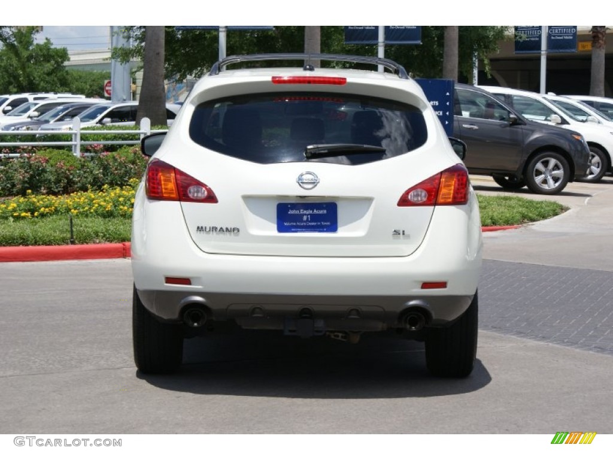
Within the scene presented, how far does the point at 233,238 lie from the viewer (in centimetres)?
564

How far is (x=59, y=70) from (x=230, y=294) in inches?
2961

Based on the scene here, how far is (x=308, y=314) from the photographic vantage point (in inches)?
223

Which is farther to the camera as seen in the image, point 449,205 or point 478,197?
point 478,197

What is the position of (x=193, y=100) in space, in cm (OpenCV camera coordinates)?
(-62, -72, 600)

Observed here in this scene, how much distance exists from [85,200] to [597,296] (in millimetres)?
7034

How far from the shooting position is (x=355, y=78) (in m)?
5.95

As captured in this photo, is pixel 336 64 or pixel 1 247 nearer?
pixel 1 247

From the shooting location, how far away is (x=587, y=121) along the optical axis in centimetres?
2367

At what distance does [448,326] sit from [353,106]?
4.38ft

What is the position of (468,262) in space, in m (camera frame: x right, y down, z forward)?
(0.87, 0.18, 5.82)

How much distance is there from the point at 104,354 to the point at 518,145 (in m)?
13.8

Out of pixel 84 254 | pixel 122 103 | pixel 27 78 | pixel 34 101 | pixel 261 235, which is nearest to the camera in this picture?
pixel 261 235

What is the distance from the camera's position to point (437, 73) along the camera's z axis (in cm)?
4003

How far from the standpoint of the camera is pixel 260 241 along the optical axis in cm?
561

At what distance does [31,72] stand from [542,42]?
143 feet

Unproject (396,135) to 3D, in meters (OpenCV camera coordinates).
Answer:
(0.49, -0.51, 5.89)

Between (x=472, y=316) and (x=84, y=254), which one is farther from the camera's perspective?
(x=84, y=254)

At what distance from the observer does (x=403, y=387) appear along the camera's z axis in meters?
6.15

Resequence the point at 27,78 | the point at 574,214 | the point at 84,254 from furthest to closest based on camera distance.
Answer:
the point at 27,78
the point at 574,214
the point at 84,254

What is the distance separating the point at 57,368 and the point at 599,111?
21.1 meters

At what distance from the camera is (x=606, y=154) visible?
2327 cm

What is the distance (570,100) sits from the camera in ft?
82.3
